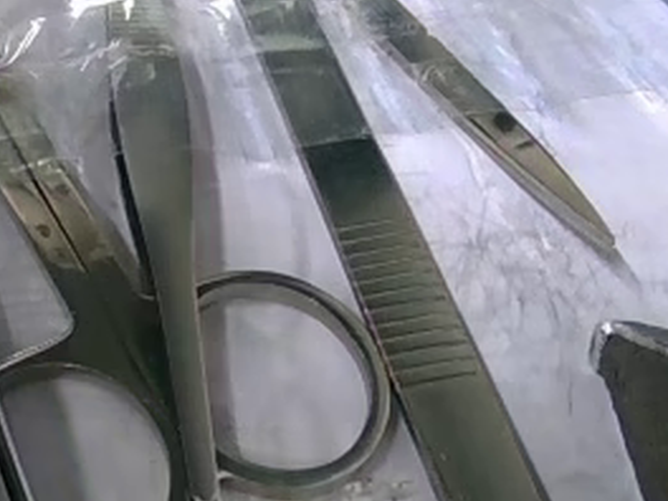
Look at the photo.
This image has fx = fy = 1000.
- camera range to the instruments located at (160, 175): 5 inches
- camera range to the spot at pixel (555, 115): 6 inches
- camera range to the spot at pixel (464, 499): 4 inches
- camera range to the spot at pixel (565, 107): 6 inches
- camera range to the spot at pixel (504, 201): 5 inches
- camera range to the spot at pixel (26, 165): 5 inches
